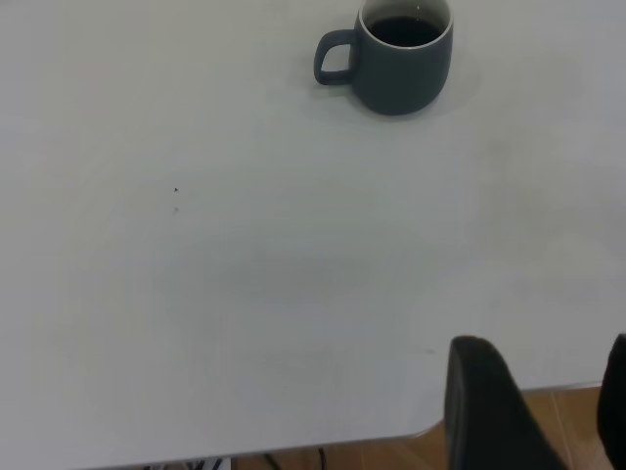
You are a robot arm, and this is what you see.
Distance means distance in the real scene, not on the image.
Work out how far the spot at pixel column 115, row 420 is from the spot at pixel column 607, row 99. 20.3 in
Could you check if the spot at pixel column 294, row 288 is closer to the camera than 10 in? Yes or no? no
Estimate the real-world distance between the spot at pixel column 268, row 409 and the spot at pixel column 294, row 288. 3.9 in
Check whether the distance from the camera to the spot at pixel column 268, row 409 exceeds 10 in. Yes or no? yes
Give me the direct distance from the spot at pixel column 59, row 166 to the spot at pixel column 323, row 123. 9.6 in
distance camera the spot at pixel column 607, row 99 22.5 in
